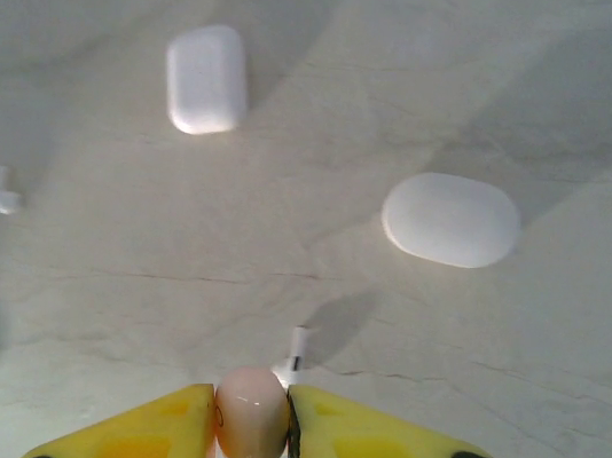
Operator: Who's closer to the camera, the loose white earbud or the oval white case @ [450, 218]?
Robot: oval white case
Operator: Ignore everything else; how wide is the oval white case @ [450, 218], in m? A rough figure will do. Digits only.
Robot: 0.04
Operator: how far the closed white case @ [208, 78] from the oval white case @ [450, 218]
Use m. A rough figure will do. Digits only.
Robot: 0.14
Operator: Determine the physical width of the closed white case @ [208, 78]. Use m. A rough figure will do. Digits only.
Robot: 0.05
Operator: How long is the oval white case @ [450, 218] in reality, in m? A rough figure will do. Digits only.
Robot: 0.06
